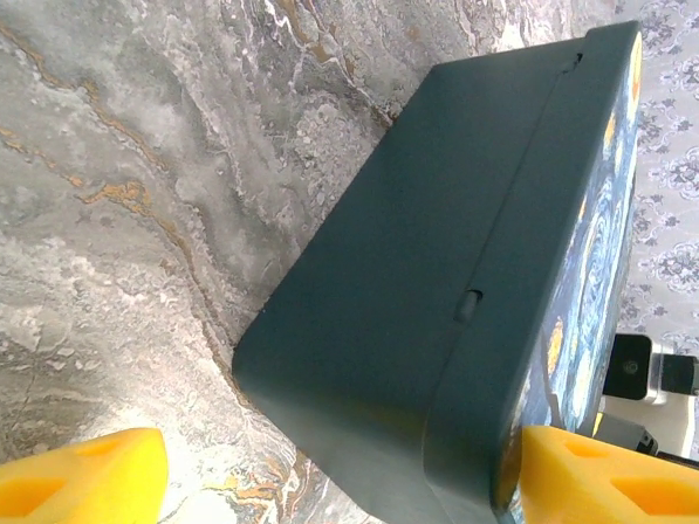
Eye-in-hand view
how much the gripper must go left-right, up-down and front-back for touching the box located at (418, 292) (meters)? Reply in plain English. 0.019 m right, 0.023 m up and 0.027 m forward, relative to the hand.
